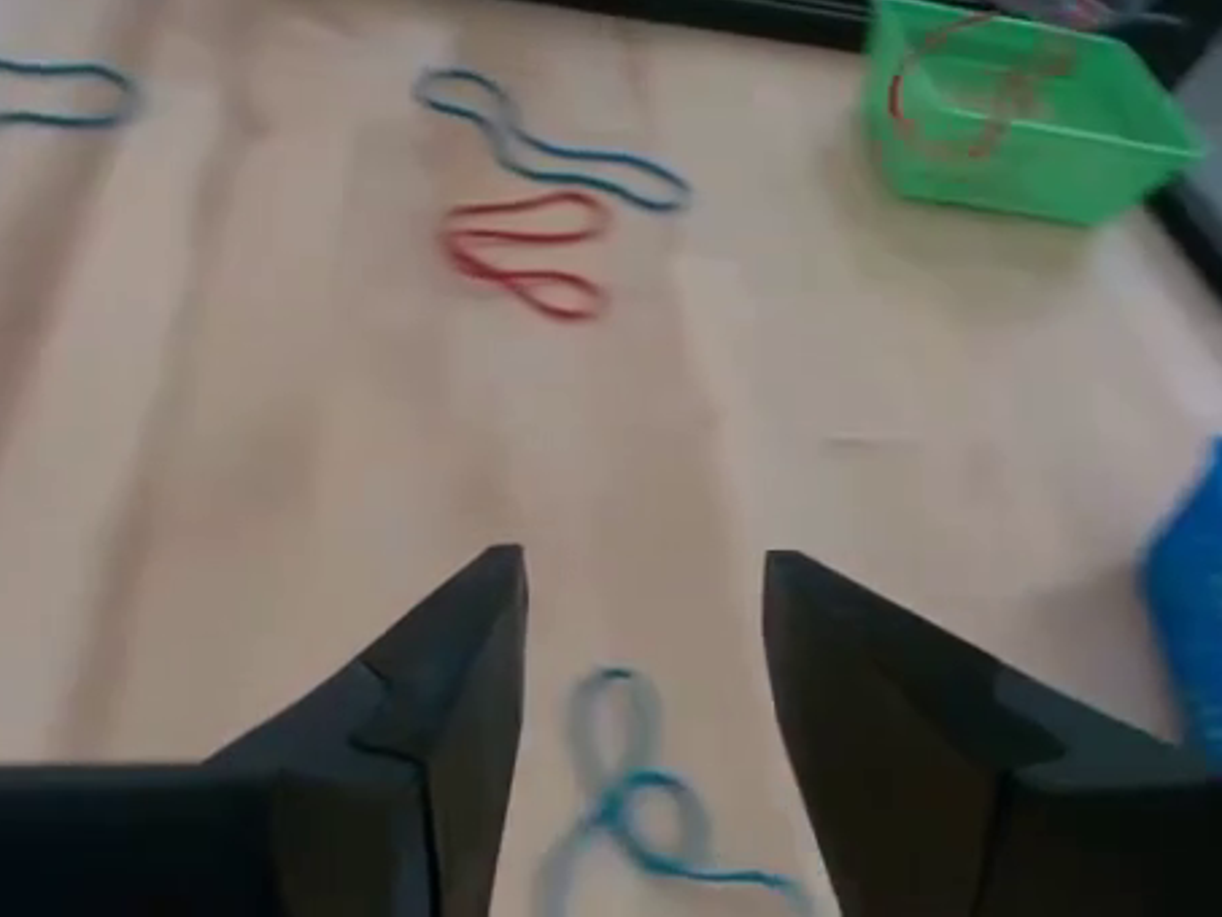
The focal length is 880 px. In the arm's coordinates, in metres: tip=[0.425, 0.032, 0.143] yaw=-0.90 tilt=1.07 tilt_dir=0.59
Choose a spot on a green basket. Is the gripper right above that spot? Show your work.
Green basket: pixel (1101, 144)
Spot straight below the gripper: (514, 886)
Gap right in the image ~ 0.269 m
Gap up in the image ~ 0.323 m
Image right, in the arm's axes = (cos(yaw), sin(yaw)) = (cos(-0.90), sin(-0.90)) = (0.622, -0.783)
Image up, in the arm's axes = (-sin(yaw), cos(yaw)) = (0.783, 0.622)
Move = gap right * image right + gap up * image up = 0.269 * (0.622, -0.783) + 0.323 * (0.783, 0.622) = (0.420, -0.010) m
Goal = tip + move = (0.425, 0.032) + (0.420, -0.010) = (0.845, 0.022) m
Distance to move = sqrt(0.420**2 + (-0.010)**2) = 0.420 m
Lined up (within 0.02 m)? 0.420 >= 0.02, so no
